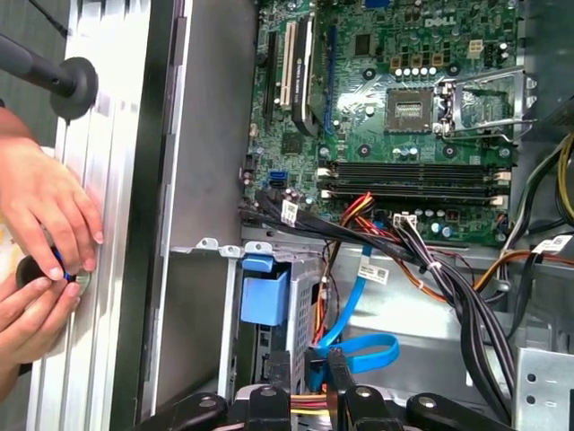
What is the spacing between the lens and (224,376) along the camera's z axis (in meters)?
0.215

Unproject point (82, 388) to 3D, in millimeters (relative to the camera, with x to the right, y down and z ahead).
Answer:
(-251, 210, 437)

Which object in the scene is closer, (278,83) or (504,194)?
(504,194)

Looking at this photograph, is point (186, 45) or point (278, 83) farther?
point (278, 83)

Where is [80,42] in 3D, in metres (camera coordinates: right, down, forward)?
(-0.277, -0.238, 0.475)

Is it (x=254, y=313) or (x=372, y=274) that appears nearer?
(x=254, y=313)

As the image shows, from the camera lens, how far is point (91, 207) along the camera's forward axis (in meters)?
0.429

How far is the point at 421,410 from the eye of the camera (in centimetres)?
10.2

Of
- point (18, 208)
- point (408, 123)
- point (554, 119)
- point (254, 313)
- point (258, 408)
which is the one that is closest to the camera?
point (258, 408)

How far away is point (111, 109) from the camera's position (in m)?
0.455

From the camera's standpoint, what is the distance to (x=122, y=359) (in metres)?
0.214

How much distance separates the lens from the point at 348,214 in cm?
27.4

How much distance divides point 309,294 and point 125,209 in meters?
0.287

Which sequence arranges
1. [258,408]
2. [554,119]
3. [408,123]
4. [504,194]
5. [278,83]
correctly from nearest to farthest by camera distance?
[258,408] < [554,119] < [504,194] < [408,123] < [278,83]

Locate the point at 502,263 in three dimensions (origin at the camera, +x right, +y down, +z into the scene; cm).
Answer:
(17.1, 3.5, 27.7)

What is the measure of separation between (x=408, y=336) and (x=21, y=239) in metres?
0.413

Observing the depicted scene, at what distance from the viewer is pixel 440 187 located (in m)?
0.308

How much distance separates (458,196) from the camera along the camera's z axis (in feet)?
0.990

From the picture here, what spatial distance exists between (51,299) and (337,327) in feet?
1.051

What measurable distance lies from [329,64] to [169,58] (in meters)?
0.168

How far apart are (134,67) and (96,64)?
61 mm

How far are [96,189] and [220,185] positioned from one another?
226 millimetres

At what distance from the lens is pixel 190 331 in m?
0.287
